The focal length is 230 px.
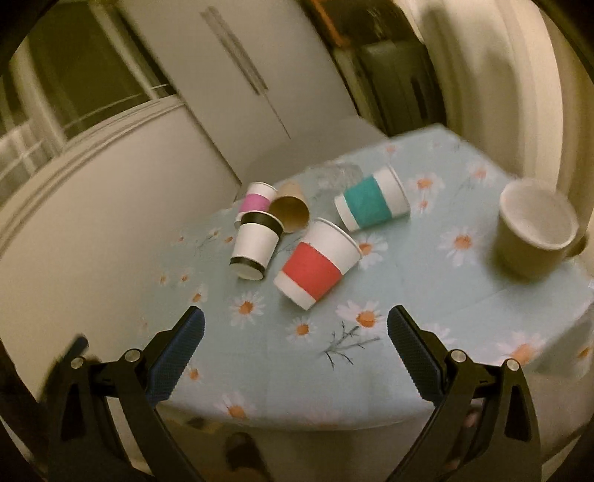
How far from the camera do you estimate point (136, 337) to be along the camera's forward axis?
15.84 inches

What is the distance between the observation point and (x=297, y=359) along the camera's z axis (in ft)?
0.748

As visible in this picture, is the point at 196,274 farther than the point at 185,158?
No

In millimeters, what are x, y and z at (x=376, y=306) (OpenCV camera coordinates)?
(89, 65, 228)

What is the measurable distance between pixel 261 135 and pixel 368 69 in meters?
0.889

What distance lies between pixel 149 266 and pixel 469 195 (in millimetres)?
1036

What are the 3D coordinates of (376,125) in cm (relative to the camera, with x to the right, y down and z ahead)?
(47.6, -70.0, 112.3)

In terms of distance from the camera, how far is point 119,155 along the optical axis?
744mm

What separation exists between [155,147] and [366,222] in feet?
3.942

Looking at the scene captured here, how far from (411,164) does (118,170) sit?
1.069 metres

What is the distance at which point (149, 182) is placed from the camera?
0.914 m

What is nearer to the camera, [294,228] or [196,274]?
[294,228]

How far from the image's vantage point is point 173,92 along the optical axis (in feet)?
3.884

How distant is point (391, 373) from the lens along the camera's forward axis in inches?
6.74

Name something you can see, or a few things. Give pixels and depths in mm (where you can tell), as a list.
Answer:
- teal-banded cup [371,203]: 270 mm
- olive mug [535,228]
- daisy-print tablecloth [281,370]: 225 mm

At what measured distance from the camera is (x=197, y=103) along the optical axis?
1.263m

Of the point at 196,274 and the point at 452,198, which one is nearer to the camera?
the point at 452,198

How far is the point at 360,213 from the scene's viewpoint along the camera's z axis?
11.06 inches
